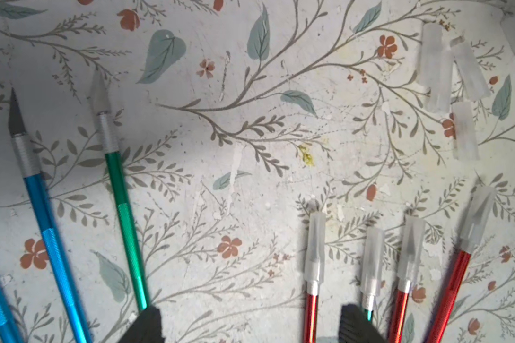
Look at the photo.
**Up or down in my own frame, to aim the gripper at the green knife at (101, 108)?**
Go up.

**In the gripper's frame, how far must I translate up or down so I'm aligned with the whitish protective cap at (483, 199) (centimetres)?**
The gripper should go 5.1 centimetres down.

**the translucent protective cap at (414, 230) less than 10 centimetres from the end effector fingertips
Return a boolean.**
false

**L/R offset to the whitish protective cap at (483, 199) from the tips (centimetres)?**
Something like 17.1 centimetres right.

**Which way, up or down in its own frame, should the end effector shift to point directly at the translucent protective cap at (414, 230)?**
Go down.

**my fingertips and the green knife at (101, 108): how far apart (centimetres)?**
I'd put it at 12.9 centimetres.

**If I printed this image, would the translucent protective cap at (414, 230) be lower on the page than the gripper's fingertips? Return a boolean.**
False.

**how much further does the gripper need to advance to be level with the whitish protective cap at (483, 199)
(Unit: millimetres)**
125 millimetres along the approach axis.

